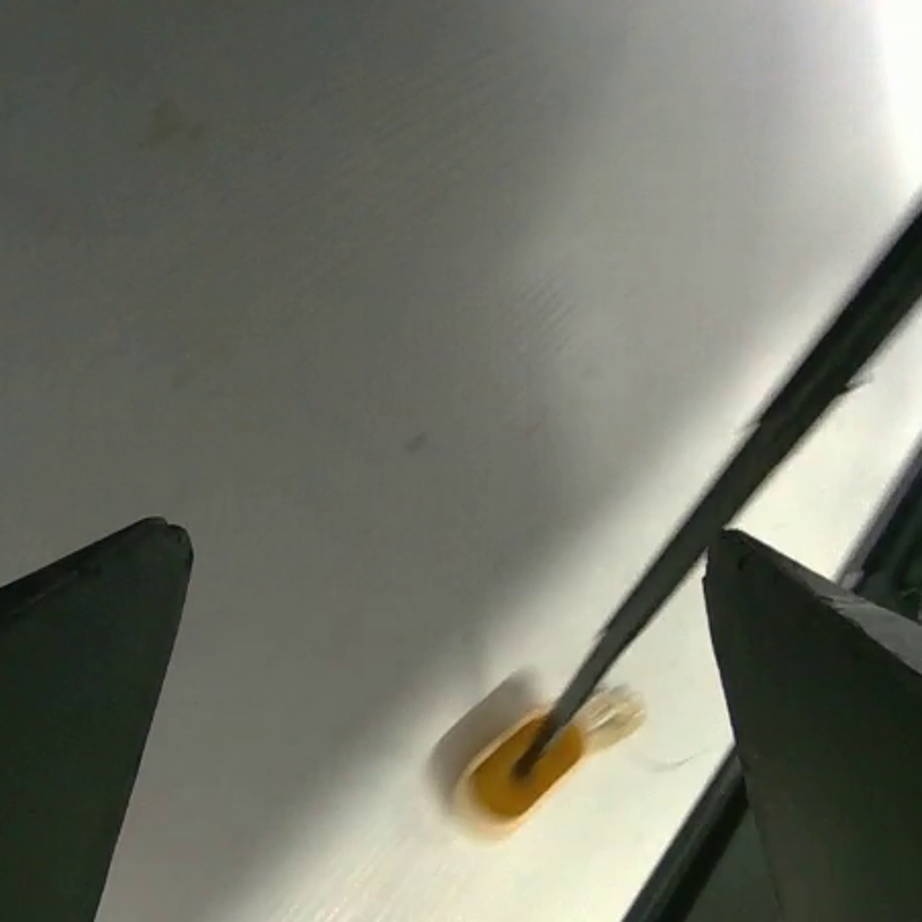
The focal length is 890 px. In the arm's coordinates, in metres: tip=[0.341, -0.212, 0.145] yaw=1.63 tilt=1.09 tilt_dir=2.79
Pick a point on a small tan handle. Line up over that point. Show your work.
Small tan handle: at (521, 770)
Going straight down, the gripper lands at: (170, 522)
Error right in the image: about 0.128 m
Error up in the image: about -0.091 m
Image right, in the arm's axes = (cos(yaw), sin(yaw)) = (cos(1.63), sin(1.63)) = (-0.059, 0.998)
Image up, in the arm's axes = (-sin(yaw), cos(yaw)) = (-0.998, -0.059)
Move = error right * image right + error up * image up = 0.128 * (-0.059, 0.998) + (-0.091) * (-0.998, -0.059) = (0.083, 0.133) m
Goal = tip + move = (0.341, -0.212) + (0.083, 0.133) = (0.424, -0.079) m
Distance to move = sqrt(0.083^2 + 0.133^2) = 0.157 m
Lined up already (within 0.02 m)? 0.157 >= 0.02, so no
